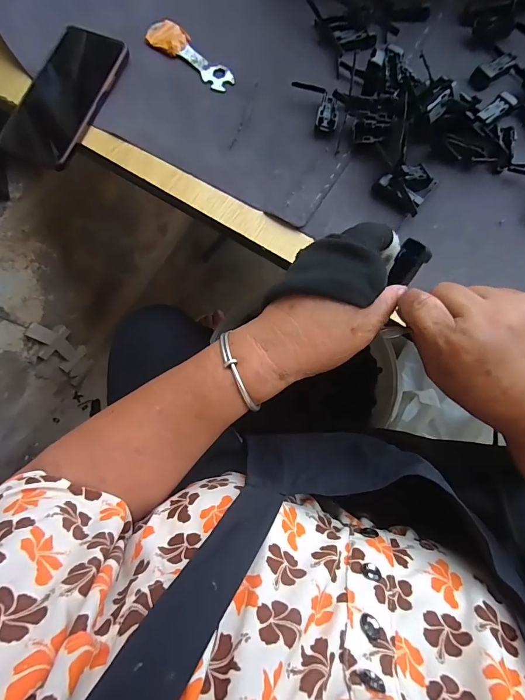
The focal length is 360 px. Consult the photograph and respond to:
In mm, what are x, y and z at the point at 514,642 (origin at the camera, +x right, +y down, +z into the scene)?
(142, 165, 205)

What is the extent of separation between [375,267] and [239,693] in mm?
224

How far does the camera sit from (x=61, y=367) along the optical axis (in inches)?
29.81

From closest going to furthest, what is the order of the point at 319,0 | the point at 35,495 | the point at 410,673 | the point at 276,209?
1. the point at 410,673
2. the point at 35,495
3. the point at 276,209
4. the point at 319,0

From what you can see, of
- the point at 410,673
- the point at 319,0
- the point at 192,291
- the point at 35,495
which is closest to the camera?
the point at 410,673

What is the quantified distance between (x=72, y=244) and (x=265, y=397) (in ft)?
1.73

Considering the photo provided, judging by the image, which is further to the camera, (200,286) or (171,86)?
(200,286)

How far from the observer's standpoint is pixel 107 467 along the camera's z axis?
0.24m

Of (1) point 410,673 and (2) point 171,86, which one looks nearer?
(1) point 410,673

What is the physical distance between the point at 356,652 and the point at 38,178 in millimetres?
604

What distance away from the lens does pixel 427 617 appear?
213 mm

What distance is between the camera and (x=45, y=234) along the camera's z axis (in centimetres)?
55.4

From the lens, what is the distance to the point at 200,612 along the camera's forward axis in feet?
0.52

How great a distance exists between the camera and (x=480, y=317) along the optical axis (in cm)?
21.5

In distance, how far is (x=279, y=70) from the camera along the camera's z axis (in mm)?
398

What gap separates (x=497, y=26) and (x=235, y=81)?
28.7cm

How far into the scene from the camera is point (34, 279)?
1.913 feet

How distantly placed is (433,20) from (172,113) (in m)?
0.32

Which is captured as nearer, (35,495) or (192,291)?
(35,495)

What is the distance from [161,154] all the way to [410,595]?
1.434ft

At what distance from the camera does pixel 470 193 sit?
360 mm

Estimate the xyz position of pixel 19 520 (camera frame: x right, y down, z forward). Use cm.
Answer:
(-13.4, 9.4, 20.0)

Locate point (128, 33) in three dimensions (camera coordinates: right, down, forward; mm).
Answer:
(-152, -358, 411)
